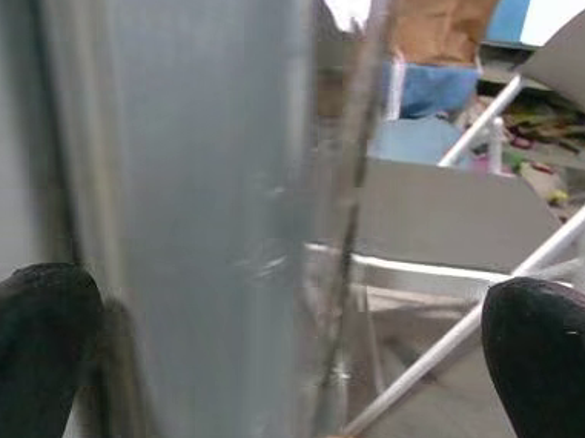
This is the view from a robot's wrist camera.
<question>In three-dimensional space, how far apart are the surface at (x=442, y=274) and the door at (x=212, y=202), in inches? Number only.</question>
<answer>31.6</answer>
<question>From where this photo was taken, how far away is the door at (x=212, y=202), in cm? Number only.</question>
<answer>9.9</answer>
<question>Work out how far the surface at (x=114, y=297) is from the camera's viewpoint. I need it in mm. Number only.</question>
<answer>105</answer>
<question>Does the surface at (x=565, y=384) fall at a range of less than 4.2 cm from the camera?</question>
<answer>No</answer>
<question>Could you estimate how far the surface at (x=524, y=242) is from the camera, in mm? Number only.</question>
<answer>924</answer>
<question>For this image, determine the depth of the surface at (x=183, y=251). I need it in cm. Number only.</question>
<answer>10.1</answer>
